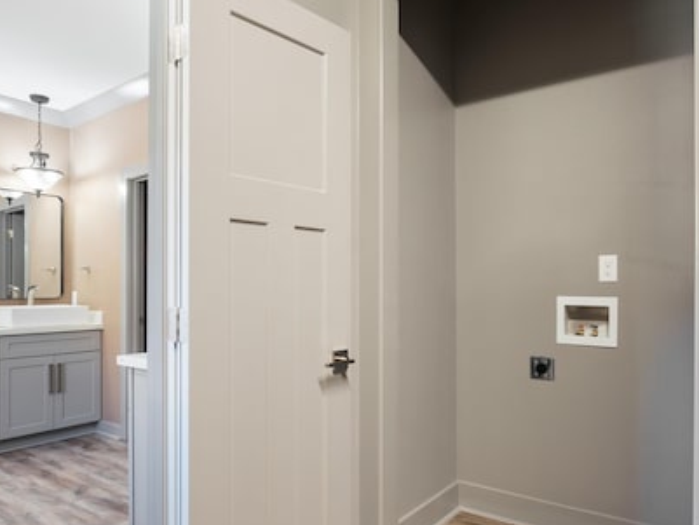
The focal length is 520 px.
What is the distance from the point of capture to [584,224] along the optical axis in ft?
8.09

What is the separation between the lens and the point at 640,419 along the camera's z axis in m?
2.27

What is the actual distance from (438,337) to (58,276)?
369 centimetres

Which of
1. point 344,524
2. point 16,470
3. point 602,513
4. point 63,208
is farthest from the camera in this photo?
point 63,208

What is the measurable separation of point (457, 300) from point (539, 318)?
45cm

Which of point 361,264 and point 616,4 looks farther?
point 616,4

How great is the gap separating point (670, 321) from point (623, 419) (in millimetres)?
488

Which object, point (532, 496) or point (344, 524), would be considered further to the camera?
point (532, 496)

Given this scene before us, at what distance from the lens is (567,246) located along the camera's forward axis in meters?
2.51

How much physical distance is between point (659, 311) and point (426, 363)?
1.06 metres

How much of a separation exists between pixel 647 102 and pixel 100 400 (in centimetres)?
447

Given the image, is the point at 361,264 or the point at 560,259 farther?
the point at 560,259

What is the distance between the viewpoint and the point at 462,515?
2.67 m

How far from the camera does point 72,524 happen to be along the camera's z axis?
8.57 feet

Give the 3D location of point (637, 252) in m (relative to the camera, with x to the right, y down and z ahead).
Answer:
(1.29, -0.04, 2.32)

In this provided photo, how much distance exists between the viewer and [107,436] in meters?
4.29

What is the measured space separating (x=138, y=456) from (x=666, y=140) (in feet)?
8.51

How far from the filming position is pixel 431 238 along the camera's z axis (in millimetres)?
2643

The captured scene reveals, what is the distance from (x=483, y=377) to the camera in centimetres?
272

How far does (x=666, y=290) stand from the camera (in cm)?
223

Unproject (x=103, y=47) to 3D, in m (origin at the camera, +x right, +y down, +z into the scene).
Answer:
(-1.66, -1.44, 3.55)

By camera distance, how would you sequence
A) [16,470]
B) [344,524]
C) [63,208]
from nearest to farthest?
1. [344,524]
2. [16,470]
3. [63,208]

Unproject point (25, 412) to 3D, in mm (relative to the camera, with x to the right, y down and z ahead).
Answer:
(-2502, 1161, 3911)
